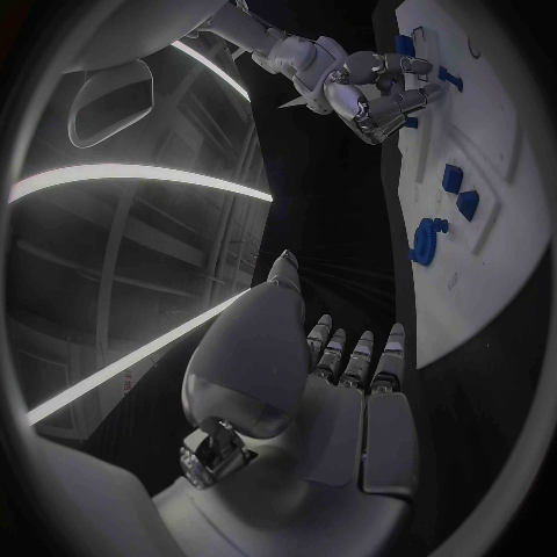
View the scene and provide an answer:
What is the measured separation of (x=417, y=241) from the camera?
0.15 m
